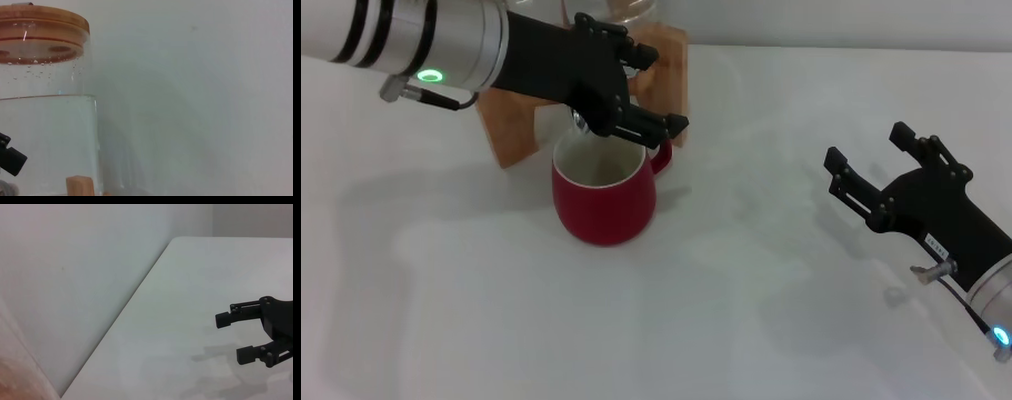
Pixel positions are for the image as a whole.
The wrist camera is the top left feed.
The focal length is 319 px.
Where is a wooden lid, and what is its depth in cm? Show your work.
Location: (26, 33)
Edge pixels: (28, 2), (28, 64)
Size in pixels = 64 - 2 = 62 px
Actual size ≈ 6.2 cm
Distance = focal length × actual size / size in pixels = 319 × 6.2 / 62 = 31.9 cm
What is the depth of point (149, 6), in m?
0.46
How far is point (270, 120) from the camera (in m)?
0.39
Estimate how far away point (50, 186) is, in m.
0.35
